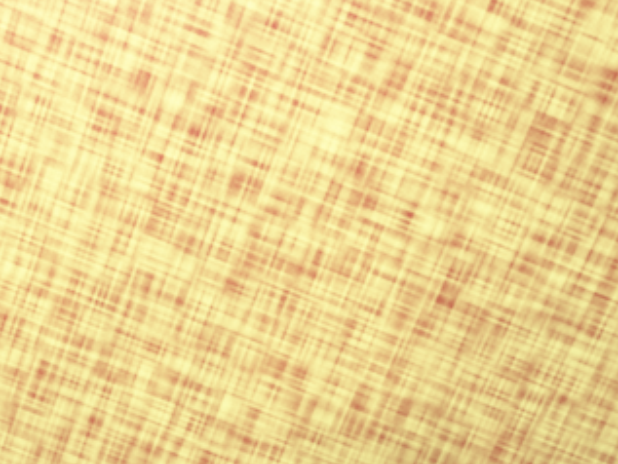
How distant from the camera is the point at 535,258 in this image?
0.204m

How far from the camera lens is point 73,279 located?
210 millimetres

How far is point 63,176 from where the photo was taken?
0.674 feet

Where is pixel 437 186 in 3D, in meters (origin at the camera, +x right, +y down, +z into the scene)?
(0.032, -0.011, 0.202)

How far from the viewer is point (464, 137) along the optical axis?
199 mm

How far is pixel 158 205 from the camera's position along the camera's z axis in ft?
0.675

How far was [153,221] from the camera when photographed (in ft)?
0.678

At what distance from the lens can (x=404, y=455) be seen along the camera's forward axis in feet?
0.705

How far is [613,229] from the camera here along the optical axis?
20.2 centimetres

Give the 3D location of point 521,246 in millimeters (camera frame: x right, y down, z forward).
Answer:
(53, 4, 204)

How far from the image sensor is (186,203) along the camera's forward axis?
0.205 meters
